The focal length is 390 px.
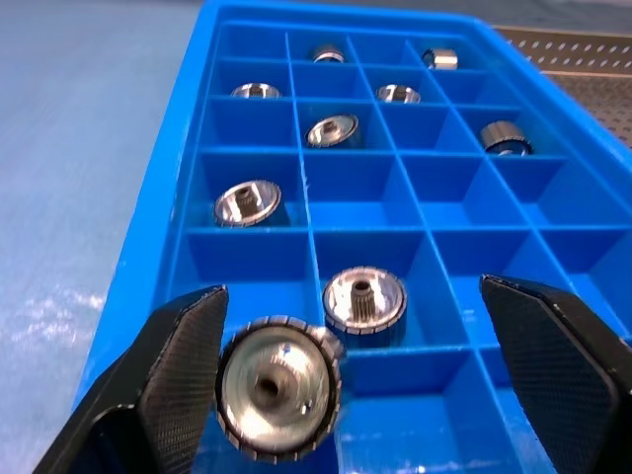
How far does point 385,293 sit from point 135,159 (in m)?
0.187

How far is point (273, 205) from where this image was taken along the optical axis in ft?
0.597

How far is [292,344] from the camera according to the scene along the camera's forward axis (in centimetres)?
11.8

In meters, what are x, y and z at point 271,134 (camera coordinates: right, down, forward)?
(-0.030, -0.069, 0.250)

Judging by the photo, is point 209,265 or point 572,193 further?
point 572,193

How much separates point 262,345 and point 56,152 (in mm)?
214

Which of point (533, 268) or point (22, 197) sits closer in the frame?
point (533, 268)

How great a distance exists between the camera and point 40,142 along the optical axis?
0.818ft

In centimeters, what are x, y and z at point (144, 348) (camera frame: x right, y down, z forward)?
(-3.2, 2.0, 7.0)

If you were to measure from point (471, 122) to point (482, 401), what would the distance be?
0.635 ft

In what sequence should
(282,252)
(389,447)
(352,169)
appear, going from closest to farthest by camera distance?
(389,447) → (282,252) → (352,169)

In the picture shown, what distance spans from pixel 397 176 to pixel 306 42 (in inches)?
6.99

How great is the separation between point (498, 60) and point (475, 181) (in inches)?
5.09

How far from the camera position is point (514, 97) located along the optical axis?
263mm

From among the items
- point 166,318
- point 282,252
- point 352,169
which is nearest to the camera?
point 166,318

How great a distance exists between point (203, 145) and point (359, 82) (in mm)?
132

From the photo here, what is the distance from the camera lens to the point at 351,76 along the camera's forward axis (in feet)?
0.936

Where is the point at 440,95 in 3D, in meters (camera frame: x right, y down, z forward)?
(0.084, -0.100, 0.264)

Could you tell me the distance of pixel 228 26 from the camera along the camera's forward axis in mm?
296

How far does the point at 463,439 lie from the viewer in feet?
0.447

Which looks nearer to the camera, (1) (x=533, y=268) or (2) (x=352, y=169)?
(1) (x=533, y=268)

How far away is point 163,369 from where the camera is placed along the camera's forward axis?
68 mm

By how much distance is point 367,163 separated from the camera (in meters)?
0.209
